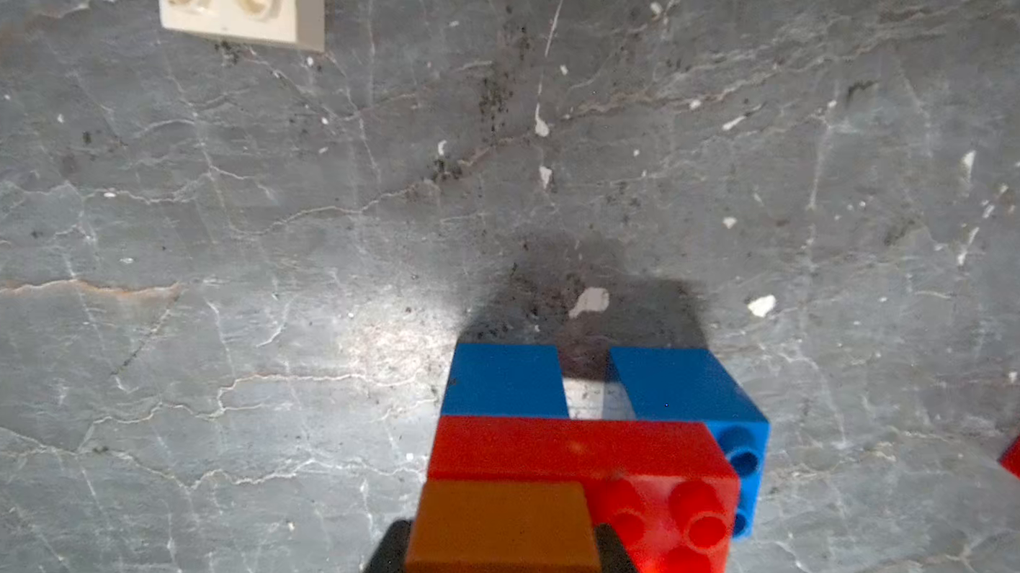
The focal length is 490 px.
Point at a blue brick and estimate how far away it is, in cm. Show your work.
Location: (504, 378)
Opposite edges: (449, 378), (563, 382)
Apparent size = sqrt((563 - 449)^2 + (382 - 378)^2) = 114 px
True size ≈ 3.1 cm
Distance from the camera = focal length * true size / apparent size = 490 * 3.1 / 114 = 13.3 cm
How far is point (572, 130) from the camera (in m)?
0.14
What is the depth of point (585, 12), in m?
0.13
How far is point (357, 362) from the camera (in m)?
0.15
